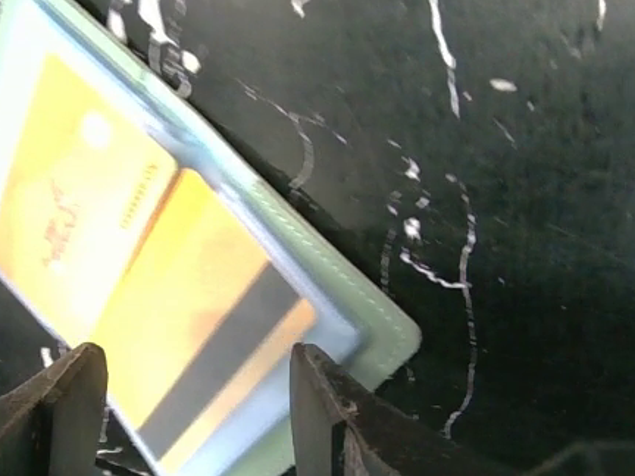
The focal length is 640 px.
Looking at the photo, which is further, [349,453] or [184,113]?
[184,113]

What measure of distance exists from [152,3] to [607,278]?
0.129 m

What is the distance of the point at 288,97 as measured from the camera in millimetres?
159

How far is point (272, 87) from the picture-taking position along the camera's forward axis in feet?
0.525

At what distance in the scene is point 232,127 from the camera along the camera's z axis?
0.551 feet

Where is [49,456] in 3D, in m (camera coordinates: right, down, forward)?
(-0.042, 0.034, 0.093)

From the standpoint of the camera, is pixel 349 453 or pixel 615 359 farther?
pixel 615 359

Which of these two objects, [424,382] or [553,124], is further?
[424,382]

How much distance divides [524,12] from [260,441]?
124 millimetres

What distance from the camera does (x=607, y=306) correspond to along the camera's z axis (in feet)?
0.451

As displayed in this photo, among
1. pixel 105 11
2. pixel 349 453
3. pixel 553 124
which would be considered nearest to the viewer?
pixel 349 453

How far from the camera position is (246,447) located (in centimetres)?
18.1

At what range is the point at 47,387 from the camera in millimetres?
103

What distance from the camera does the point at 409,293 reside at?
15.7cm

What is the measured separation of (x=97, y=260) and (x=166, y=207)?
3.6cm

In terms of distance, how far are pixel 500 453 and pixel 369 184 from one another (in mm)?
72

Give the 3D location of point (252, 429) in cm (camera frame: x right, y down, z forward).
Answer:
(-1.9, 5.5, 17.8)

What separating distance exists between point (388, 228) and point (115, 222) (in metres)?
0.081

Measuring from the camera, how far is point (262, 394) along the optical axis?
0.172 m

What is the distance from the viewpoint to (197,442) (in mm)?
188

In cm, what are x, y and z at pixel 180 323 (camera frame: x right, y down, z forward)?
(-4.0, 2.5, 18.1)

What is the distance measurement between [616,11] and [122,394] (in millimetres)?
167

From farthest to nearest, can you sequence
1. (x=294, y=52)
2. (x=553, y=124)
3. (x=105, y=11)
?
(x=105, y=11) → (x=294, y=52) → (x=553, y=124)
